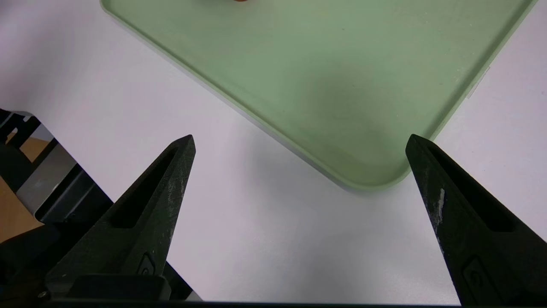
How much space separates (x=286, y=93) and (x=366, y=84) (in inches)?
2.67

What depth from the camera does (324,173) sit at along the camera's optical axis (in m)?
0.219

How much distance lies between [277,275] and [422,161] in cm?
15.2

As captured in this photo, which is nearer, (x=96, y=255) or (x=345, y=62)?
(x=96, y=255)

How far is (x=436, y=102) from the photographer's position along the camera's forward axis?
0.699ft

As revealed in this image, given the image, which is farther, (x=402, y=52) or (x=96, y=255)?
(x=402, y=52)

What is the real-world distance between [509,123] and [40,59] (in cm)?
48.1

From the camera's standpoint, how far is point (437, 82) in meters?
0.216

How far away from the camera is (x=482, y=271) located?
6.9 centimetres

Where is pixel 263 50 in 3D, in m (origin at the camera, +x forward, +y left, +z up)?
(0.259, 0.012, 0.099)

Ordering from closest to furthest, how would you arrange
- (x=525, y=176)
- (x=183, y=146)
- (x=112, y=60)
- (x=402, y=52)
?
1. (x=183, y=146)
2. (x=525, y=176)
3. (x=402, y=52)
4. (x=112, y=60)

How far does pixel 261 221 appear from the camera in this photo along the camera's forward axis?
0.743ft

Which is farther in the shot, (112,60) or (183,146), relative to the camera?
(112,60)

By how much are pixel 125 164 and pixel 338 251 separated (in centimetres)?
21.2

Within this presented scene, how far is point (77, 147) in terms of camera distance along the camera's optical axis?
0.287 metres

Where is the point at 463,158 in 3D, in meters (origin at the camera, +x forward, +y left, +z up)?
(0.202, -0.138, -0.002)

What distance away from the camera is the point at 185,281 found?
23.3cm

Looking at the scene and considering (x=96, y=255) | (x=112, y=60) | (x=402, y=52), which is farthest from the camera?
(x=112, y=60)

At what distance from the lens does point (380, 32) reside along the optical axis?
0.237 meters

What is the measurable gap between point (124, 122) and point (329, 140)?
0.206 m

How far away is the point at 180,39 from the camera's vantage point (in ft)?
0.933

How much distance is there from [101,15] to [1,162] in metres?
0.313

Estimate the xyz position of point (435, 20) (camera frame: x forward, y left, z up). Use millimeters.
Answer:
(228, -132, 112)
